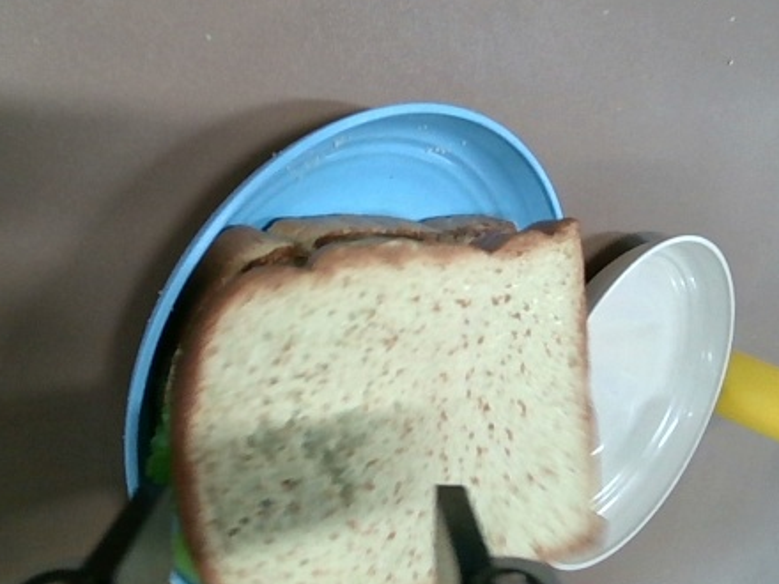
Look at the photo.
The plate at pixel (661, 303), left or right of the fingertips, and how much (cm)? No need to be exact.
20 to the right

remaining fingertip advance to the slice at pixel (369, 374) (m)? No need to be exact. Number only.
0.03

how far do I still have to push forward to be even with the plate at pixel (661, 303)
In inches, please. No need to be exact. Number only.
10

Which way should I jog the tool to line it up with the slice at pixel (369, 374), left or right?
right

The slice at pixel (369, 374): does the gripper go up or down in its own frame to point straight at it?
up

